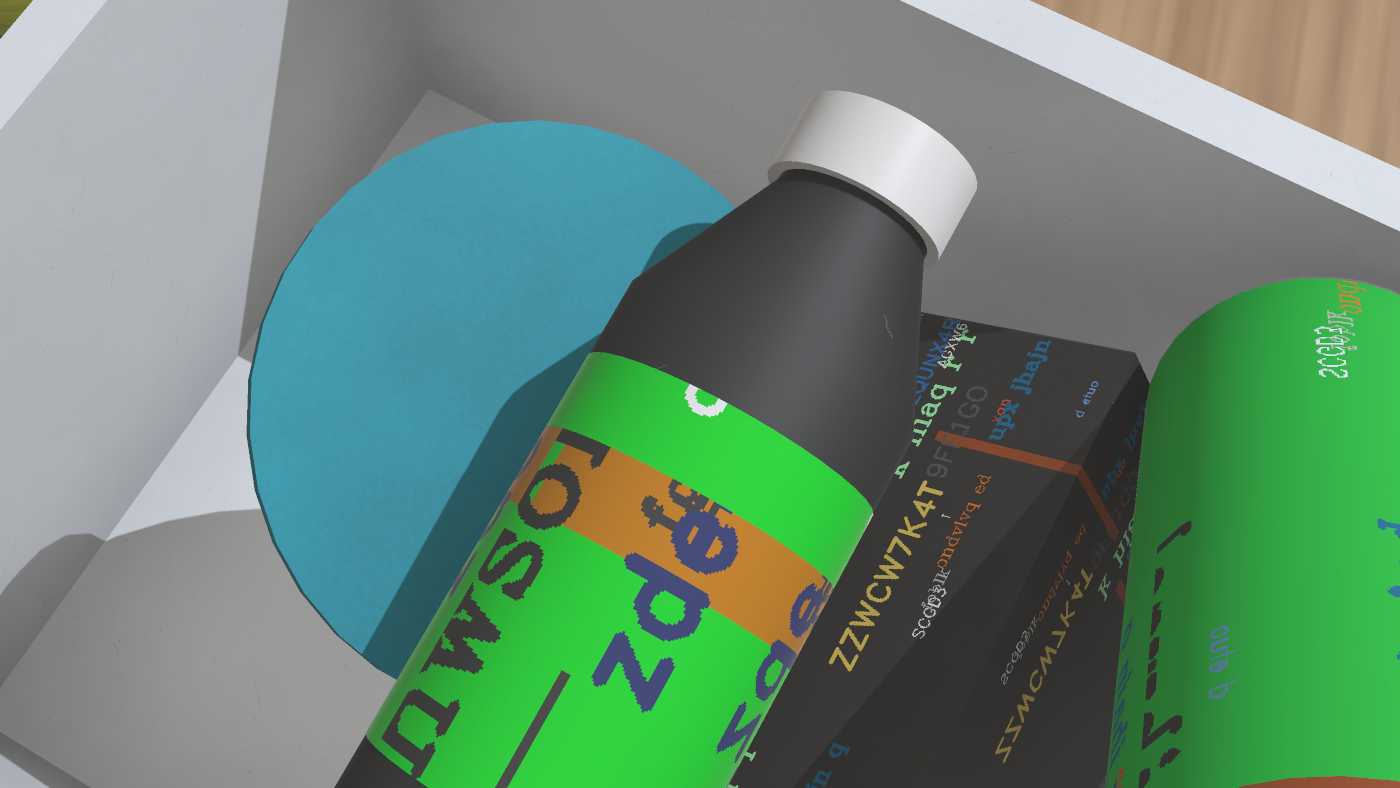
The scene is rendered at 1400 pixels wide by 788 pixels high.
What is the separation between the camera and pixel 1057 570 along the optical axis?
249mm

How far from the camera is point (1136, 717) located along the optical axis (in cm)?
17.5

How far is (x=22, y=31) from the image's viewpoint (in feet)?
0.809

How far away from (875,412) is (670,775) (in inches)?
2.24

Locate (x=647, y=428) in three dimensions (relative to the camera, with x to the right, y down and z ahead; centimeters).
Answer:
(-0.7, 0.5, 20.4)

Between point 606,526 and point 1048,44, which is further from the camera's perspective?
point 1048,44

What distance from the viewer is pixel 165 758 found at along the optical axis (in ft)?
1.051

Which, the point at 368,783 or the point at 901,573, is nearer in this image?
the point at 368,783

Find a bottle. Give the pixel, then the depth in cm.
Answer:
(691, 486), 20.1 cm

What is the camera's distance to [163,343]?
31.9 centimetres

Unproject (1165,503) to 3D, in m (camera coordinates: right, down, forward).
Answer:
(0.065, 0.015, 0.210)

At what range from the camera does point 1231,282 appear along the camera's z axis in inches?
10.72

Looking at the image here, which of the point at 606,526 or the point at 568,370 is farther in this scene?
the point at 568,370

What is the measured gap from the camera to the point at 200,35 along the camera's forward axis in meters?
0.278

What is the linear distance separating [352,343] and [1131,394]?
0.426 ft

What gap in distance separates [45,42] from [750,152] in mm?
140

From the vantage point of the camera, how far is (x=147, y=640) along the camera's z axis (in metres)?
0.329

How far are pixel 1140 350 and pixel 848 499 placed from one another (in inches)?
4.85
